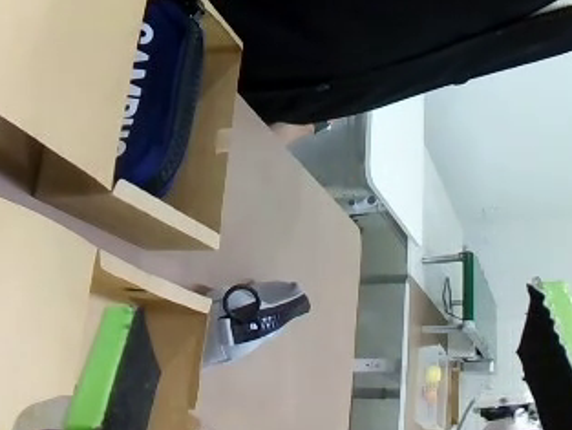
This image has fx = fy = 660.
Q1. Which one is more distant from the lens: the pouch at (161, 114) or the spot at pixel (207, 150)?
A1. The spot at pixel (207, 150).

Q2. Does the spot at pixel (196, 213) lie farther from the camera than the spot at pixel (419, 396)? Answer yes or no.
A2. No.

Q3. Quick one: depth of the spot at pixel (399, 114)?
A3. 68.0 inches.

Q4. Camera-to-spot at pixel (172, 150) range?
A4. 24.5 inches.

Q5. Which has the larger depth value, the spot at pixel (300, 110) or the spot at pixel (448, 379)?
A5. The spot at pixel (448, 379).

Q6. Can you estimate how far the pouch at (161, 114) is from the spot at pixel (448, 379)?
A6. 87.8 inches.

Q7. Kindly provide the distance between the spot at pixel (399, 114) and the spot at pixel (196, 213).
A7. 44.7 inches.

